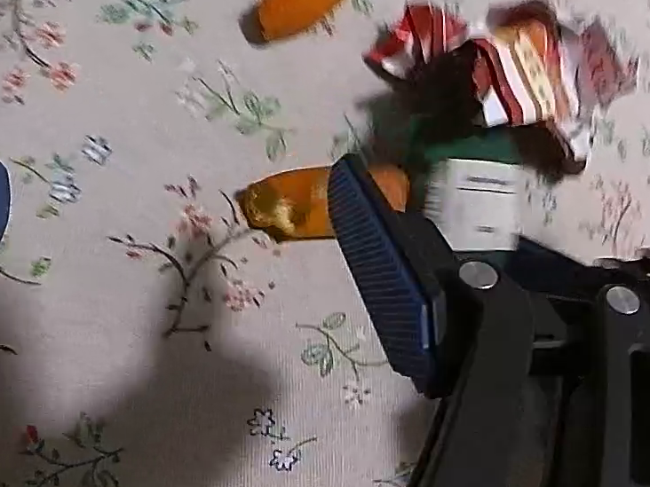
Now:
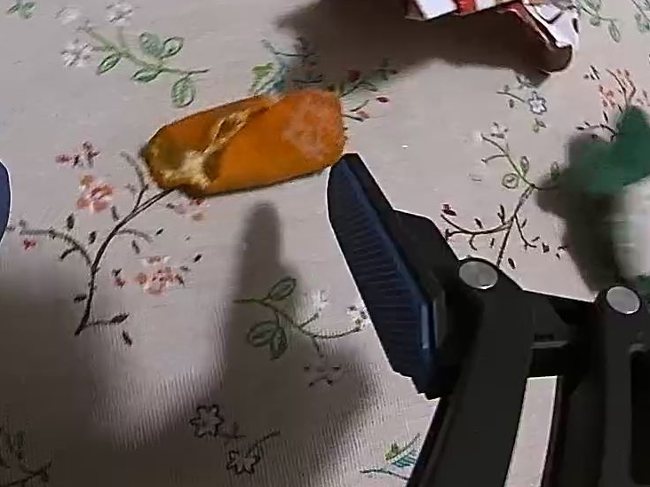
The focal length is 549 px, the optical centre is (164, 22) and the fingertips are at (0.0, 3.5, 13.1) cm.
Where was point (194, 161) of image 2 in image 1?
[283, 208]
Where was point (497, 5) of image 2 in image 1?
[537, 121]
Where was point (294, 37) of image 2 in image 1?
[368, 119]
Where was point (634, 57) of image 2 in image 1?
[635, 174]
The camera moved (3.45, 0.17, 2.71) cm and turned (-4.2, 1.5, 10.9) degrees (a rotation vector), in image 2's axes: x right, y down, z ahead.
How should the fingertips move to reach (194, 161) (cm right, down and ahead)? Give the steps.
Same point in image 1: (283, 208)
Lens distortion: too large to triangulate
Depth by eye ≈ 13.9 cm
Right of the camera = (x - centre x) × depth / focal length = (194 - 164) × 13.9 / 549 = 0.8 cm
Down from the camera = (y - centre y) × depth / focal length = (161 - 22) × 13.9 / 549 = 3.5 cm
Offset = (right, down, depth) - fingertips = (0.8, 3.5, 13.9) - (0.0, 3.5, 13.1) = (0.8, 0.0, 0.8) cm
Between the fingers? maybe
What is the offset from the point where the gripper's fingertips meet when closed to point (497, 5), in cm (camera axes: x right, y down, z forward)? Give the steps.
Same point in image 1: (537, 121)
Lens distortion: too large to triangulate
Depth by eye ≈ 14.1 cm
Right of the camera ≈ 9.9 cm
Down from the camera ≈ -0.5 cm
Offset = (right, down, depth) - fingertips = (9.9, -0.5, 14.1) - (0.0, 3.5, 13.1) = (9.9, -4.0, 1.0) cm
Between the fingers? no
